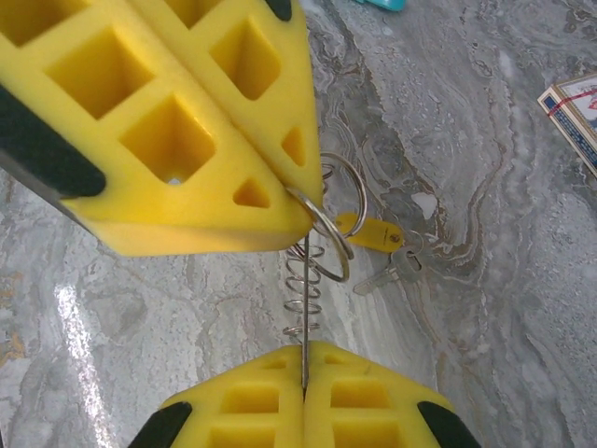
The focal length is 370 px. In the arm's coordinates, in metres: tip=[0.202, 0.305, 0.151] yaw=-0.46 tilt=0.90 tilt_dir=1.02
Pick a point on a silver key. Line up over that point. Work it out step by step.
Silver key: pixel (405, 268)
Going straight down, the gripper lands at: (280, 384)
Error right in the image: about 0.085 m
Error up in the image: about 0.072 m
Image right, in the arm's axes = (cos(yaw), sin(yaw)) = (cos(-0.46), sin(-0.46)) = (0.896, -0.444)
Image up, in the arm's axes = (-sin(yaw), cos(yaw)) = (0.444, 0.896)
Move = error right * image right + error up * image up = 0.085 * (0.896, -0.444) + 0.072 * (0.444, 0.896) = (0.108, 0.027) m
Goal = tip + move = (0.202, 0.305) + (0.108, 0.027) = (0.310, 0.332) m
Distance to move = sqrt(0.108^2 + 0.027^2) = 0.111 m
Lined up before moving (within 0.02 m)? 0.111 >= 0.02, so no
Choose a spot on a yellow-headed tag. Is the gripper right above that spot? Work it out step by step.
Yellow-headed tag: pixel (380, 235)
Going straight down, the gripper lands at: (280, 384)
Error right in the image: about 0.068 m
Error up in the image: about 0.094 m
Image right, in the arm's axes = (cos(yaw), sin(yaw)) = (cos(-0.46), sin(-0.46)) = (0.896, -0.444)
Image up, in the arm's axes = (-sin(yaw), cos(yaw)) = (0.444, 0.896)
Move = error right * image right + error up * image up = 0.068 * (0.896, -0.444) + 0.094 * (0.444, 0.896) = (0.103, 0.054) m
Goal = tip + move = (0.202, 0.305) + (0.103, 0.054) = (0.305, 0.359) m
Distance to move = sqrt(0.103^2 + 0.054^2) = 0.116 m
Lined up (within 0.02 m)? 0.116 >= 0.02, so no
